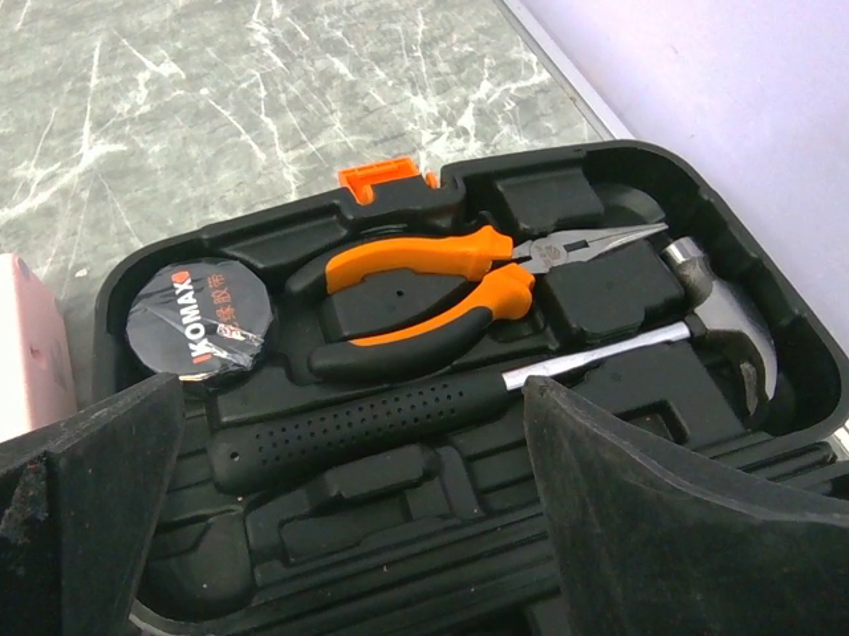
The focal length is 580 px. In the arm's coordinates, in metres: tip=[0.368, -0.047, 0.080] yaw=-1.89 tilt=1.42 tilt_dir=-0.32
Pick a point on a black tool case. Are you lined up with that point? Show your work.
Black tool case: at (393, 543)
Spot straight below the gripper: (360, 453)
Error right in the image ≈ 0.011 m
Error up in the image ≈ -0.030 m
Image right, in the arm's axes = (cos(yaw), sin(yaw)) = (cos(-1.89), sin(-1.89)) = (-0.314, -0.949)
Image up, in the arm's axes = (-sin(yaw), cos(yaw)) = (0.949, -0.314)
Move = error right × image right + error up × image up = 0.011 × (-0.314, -0.949) + (-0.030) × (0.949, -0.314) = (-0.032, -0.001) m
Target = tip + move = (0.368, -0.047) + (-0.032, -0.001) = (0.336, -0.048) m
Length of the move = √((-0.032)² + (-0.001)²) = 0.032 m
Lined up (within 0.02 m)? 0.032 ≥ 0.02, so no
